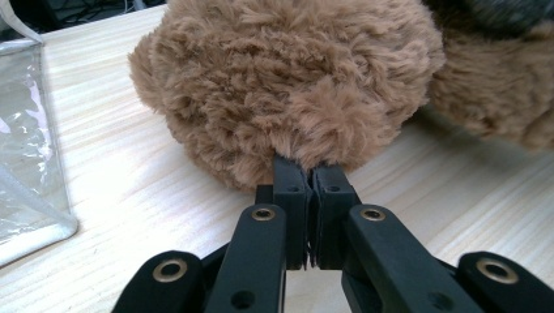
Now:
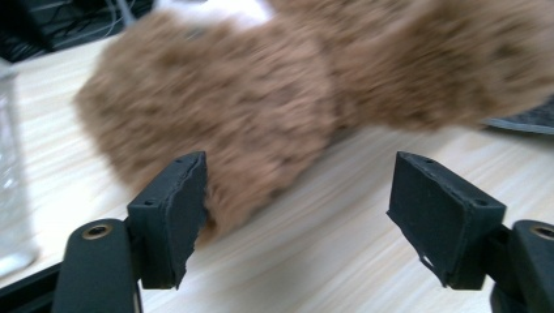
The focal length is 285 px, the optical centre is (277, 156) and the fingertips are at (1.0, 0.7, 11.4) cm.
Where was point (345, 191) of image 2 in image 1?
[406, 173]
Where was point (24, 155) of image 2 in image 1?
[57, 123]
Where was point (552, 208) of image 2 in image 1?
out of view
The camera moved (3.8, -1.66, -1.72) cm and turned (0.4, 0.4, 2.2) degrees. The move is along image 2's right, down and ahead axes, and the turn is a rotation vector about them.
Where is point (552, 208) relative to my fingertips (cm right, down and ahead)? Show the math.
In image 1: out of view, so can't triangulate
Estimated depth ≈ 18.6 cm
Right of the camera ≈ 18.1 cm
Down from the camera ≈ 3.4 cm
From the fingertips = (right, down, depth) - fingertips = (18.1, 3.4, 18.6) - (1.0, 0.7, 11.4) = (17.1, 2.7, 7.2) cm
Between the fingers? no
